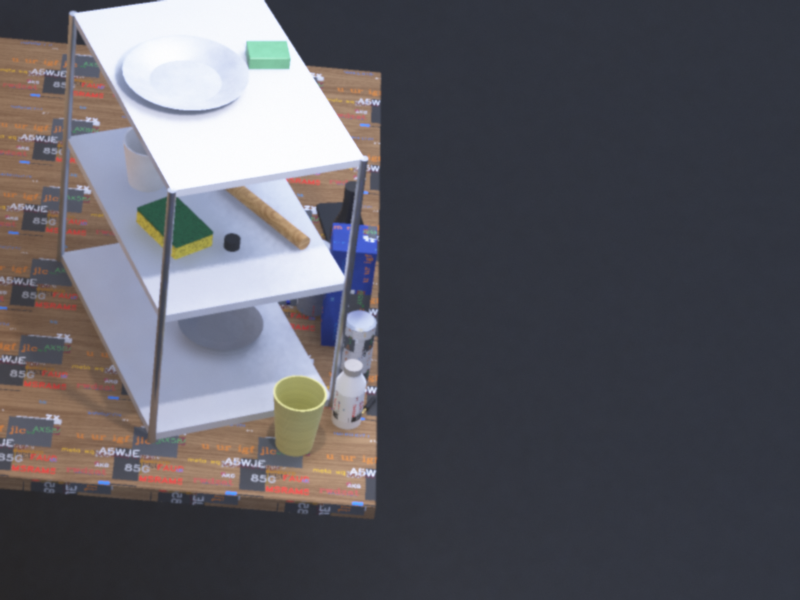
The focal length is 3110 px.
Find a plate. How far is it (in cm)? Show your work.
Pixel: (186, 72)
Endpoints: (123, 72), (248, 72)
Size in the image = 248 - 123 = 125 px
Physical size ≈ 19.8 cm
Depth = focal length × physical size / size in the image = 3110 × 19.8 / 125 = 492.6 cm
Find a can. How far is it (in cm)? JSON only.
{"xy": [359, 340], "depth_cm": 510.8}
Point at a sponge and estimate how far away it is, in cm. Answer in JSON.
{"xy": [184, 227], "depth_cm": 498.9}
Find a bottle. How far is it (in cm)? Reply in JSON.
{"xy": [349, 396], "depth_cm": 505.8}
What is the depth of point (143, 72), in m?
4.913
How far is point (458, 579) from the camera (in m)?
6.037
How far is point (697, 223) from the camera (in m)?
6.990
